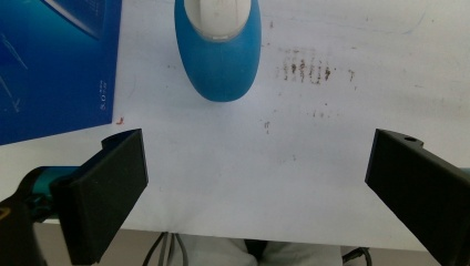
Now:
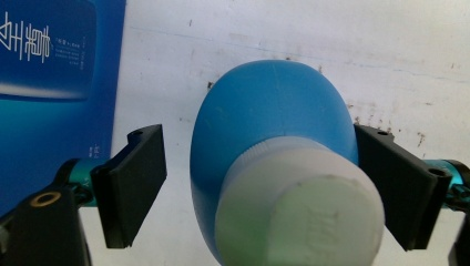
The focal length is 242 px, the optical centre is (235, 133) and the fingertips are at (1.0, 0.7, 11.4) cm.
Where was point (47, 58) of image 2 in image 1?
out of view
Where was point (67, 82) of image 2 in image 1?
[88, 20]
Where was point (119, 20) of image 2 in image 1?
out of view
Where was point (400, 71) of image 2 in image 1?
[330, 24]
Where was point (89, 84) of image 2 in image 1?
[101, 29]
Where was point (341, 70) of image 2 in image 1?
[288, 24]
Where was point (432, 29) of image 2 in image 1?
out of view
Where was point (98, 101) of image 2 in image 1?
[106, 44]
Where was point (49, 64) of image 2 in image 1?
[78, 1]
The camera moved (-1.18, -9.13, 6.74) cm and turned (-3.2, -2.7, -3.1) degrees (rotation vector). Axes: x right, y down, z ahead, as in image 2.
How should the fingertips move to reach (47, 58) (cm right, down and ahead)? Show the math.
In image 1: out of view, so can't triangulate
Estimated depth ≈ 13.3 cm
Right of the camera ≈ -10.5 cm
Down from the camera ≈ -4.2 cm
From the fingertips = (right, down, depth) - fingertips = (-10.5, -4.2, 13.3) - (1.0, 0.7, 11.4) = (-11.5, -4.9, 1.9) cm
Would the fingertips close on that exact spot? no
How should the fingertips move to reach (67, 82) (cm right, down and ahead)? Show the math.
In image 1: (88, 20)
Lens distortion: small
Without the rotation = (88, 20) rotated by (3.2, 2.7, 3.1) degrees = (106, -1)
Disparity in y = -1 - 82 = -83 px
Pixels from centre = -1 - 133 = -134 px
Depth = (focal length · move down - pixels from centre · move ahead) / disparity = (242 · (-9.13) - (-134) · 6.74) / (-83) = (-2209.46 - (-903.16)) / (-83) = -1306.3 / (-83) = 15.7 cm
Right of the camera = (x - centre x) · depth / focal length = (67 - 235) · 15.7 / 242 = -10.9 cm
Down from the camera = (y - centre y) · depth / focal length = (82 - 133) · 15.7 / 242 = -3.3 cm
From the fingertips = (right, down, depth) - fingertips = (-10.9, -3.3, 15.7) - (1.0, 0.7, 11.4) = (-11.9, -4.0, 4.3) cm
Would the fingertips close on that exact spot? no
